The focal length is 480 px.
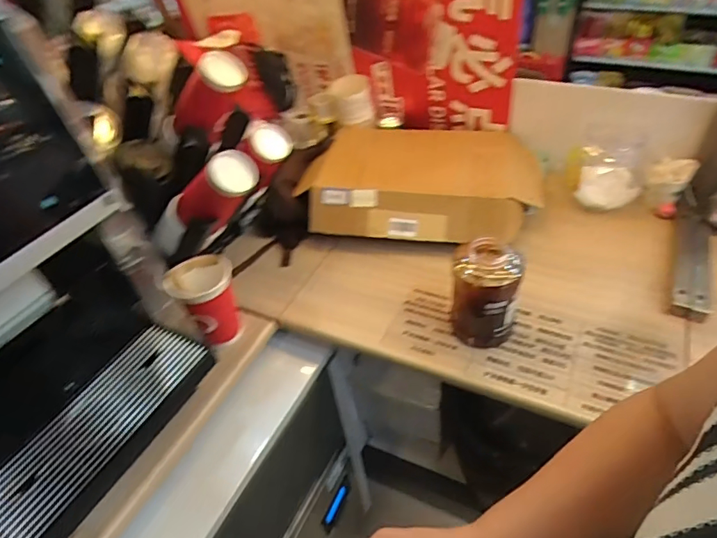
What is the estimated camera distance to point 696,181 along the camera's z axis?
0.834 metres

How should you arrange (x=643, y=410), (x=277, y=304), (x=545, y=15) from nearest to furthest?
(x=643, y=410)
(x=277, y=304)
(x=545, y=15)

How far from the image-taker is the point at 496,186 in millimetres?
998

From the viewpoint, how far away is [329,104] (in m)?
1.069

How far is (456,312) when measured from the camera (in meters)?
0.700

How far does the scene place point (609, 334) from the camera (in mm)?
714

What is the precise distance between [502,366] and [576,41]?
2.194 meters

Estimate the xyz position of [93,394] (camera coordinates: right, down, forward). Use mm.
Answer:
(-359, 170, 668)

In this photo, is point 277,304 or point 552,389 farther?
point 277,304

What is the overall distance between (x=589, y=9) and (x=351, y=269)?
206.9 cm

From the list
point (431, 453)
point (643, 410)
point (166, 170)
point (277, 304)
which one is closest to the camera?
point (643, 410)

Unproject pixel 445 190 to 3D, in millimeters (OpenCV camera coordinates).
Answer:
(187, -168, 1023)

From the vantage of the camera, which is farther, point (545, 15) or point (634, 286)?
point (545, 15)

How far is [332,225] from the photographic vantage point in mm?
887

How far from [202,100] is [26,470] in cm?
63.2

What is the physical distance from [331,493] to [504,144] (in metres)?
0.831

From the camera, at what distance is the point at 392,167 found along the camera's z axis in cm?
102.9

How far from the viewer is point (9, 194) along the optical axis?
96.3 centimetres

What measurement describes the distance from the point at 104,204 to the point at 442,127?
29.92 inches

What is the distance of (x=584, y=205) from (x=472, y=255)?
1.178 ft

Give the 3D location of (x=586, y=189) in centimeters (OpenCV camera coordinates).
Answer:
(43.7, -15.1, 90.0)

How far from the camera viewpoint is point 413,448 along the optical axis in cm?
130.8

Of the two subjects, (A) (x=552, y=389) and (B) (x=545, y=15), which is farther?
(B) (x=545, y=15)
